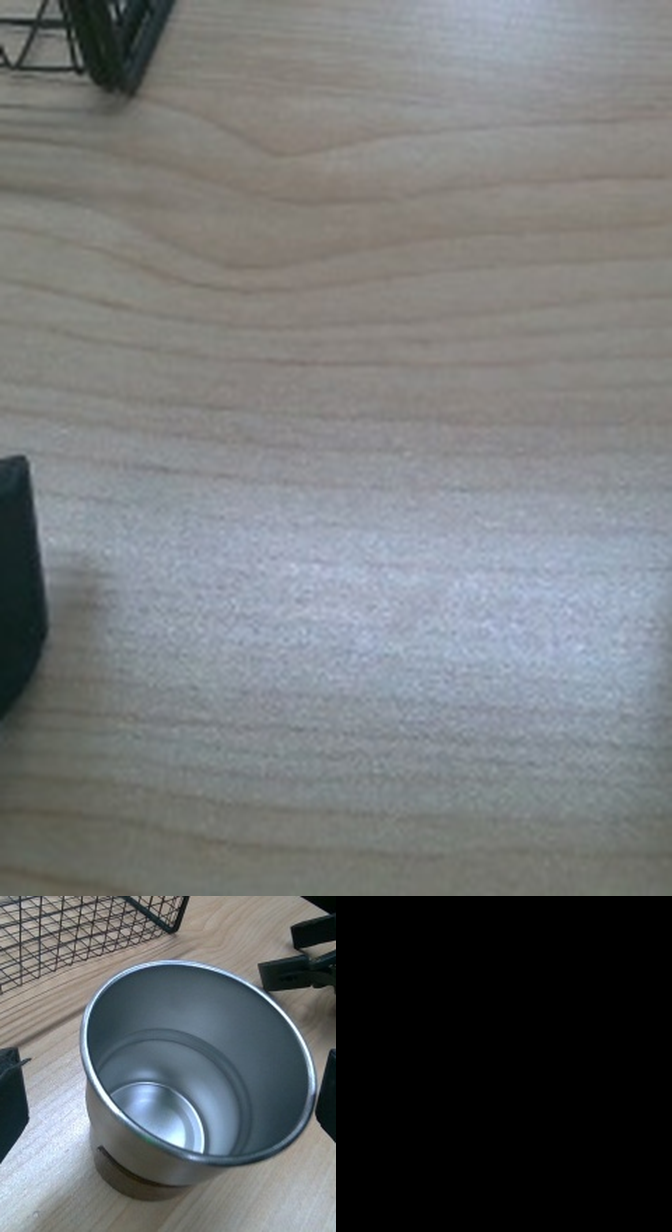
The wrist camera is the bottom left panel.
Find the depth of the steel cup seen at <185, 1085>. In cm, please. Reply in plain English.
The distance between the lens and the steel cup seen at <185, 1085> is 15.5 centimetres.

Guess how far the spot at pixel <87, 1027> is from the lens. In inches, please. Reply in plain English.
The range from the camera to the spot at pixel <87, 1027> is 3.2 inches.

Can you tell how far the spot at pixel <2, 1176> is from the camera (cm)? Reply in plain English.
The spot at pixel <2, 1176> has a depth from the camera of 13.6 centimetres.

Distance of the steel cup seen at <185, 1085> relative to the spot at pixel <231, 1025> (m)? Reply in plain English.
The Euclidean distance from the spot at pixel <231, 1025> to the steel cup seen at <185, 1085> measures 0.040 metres.

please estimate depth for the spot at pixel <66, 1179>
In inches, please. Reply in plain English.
The z-distance from the camera to the spot at pixel <66, 1179> is 5.6 inches.

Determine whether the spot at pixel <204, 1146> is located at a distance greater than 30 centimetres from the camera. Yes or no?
no

